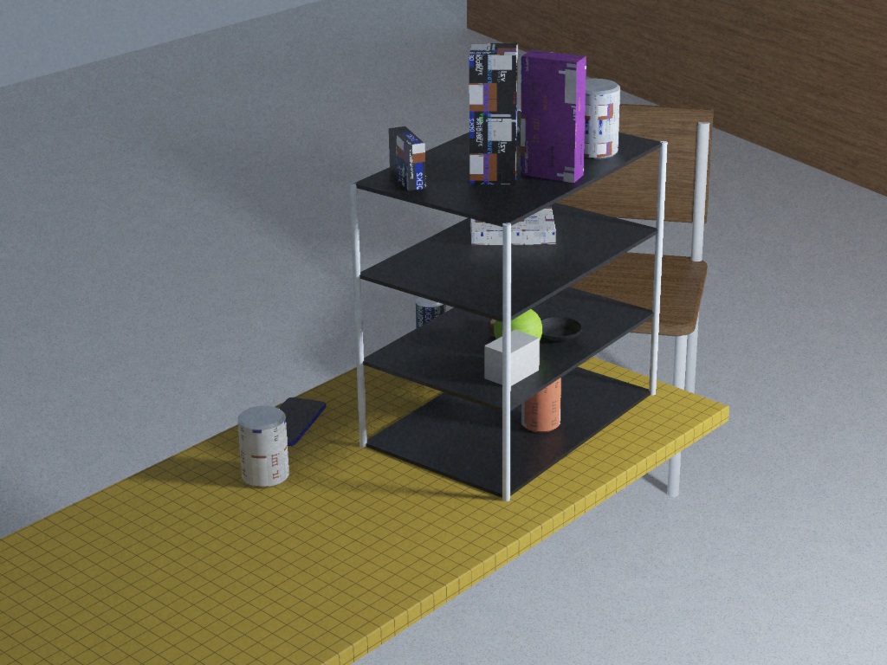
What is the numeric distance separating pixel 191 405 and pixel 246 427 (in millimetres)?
1998

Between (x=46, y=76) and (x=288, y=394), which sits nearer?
(x=288, y=394)

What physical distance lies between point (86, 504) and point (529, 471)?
2.252 feet

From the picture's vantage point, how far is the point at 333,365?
4.733 m

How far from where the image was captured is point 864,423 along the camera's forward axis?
4385 mm

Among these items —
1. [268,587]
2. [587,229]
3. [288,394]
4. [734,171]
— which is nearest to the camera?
[268,587]

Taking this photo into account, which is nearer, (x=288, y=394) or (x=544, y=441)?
(x=544, y=441)

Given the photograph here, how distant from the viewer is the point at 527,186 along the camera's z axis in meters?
2.509

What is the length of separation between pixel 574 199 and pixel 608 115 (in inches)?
64.49

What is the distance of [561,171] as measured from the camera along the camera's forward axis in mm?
2520

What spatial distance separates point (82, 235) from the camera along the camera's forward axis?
5.638 m

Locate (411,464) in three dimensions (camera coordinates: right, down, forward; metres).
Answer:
(-0.052, 0.210, 2.669)

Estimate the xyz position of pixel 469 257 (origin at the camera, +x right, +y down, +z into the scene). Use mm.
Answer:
(42, -118, 2648)

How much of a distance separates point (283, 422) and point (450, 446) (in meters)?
0.289

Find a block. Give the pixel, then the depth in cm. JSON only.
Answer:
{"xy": [519, 358], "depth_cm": 256.8}

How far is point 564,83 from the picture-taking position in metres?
2.460

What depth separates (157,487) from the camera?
8.577 feet

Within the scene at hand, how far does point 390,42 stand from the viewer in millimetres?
7720
